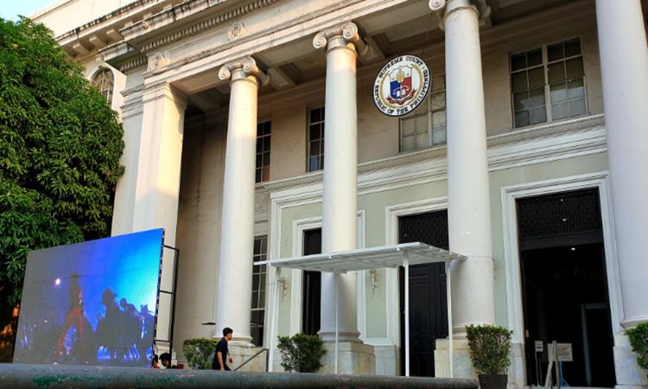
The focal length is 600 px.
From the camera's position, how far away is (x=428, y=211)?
15.0 m

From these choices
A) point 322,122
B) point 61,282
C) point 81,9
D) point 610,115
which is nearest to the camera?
point 610,115

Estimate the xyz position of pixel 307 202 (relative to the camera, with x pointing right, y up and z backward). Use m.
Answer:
(-0.48, -0.23, -17.06)

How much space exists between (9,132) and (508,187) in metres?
12.7

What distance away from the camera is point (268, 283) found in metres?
16.8

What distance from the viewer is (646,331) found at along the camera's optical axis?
8508 millimetres

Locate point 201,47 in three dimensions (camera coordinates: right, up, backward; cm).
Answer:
(-326, 393, -1611)

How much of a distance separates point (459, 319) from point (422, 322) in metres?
4.18

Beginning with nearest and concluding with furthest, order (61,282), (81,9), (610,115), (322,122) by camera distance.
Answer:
(610,115), (61,282), (322,122), (81,9)

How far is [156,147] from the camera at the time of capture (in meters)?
16.2

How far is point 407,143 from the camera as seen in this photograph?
1603 centimetres

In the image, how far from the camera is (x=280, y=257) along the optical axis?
1705 cm

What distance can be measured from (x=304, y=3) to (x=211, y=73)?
129 inches

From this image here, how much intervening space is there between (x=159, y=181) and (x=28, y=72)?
5.30 metres

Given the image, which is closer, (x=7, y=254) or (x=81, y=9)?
(x=7, y=254)

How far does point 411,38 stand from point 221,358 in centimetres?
980

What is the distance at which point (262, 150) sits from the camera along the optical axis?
18875 millimetres

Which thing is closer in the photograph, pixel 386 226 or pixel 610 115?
pixel 610 115

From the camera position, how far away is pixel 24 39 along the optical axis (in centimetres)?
1741

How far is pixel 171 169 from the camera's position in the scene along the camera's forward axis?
1636 cm

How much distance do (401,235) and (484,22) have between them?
551cm

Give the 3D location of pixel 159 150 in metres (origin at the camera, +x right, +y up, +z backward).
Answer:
(-4.40, 1.17, -16.14)

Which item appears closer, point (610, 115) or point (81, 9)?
point (610, 115)
